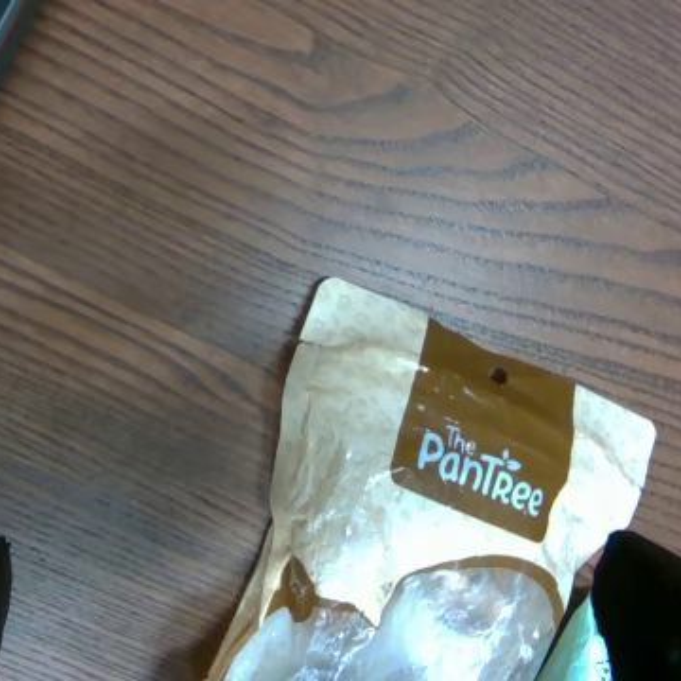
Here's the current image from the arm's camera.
Question: By how much, and which way, is the tan pouch off to the side of the gripper (centimetres)?
Answer: 6.0 centimeters to the right

Question: How far must you still advance to be level with the tan pouch (centimetres)?
Answer: Approx. 10.4 centimeters

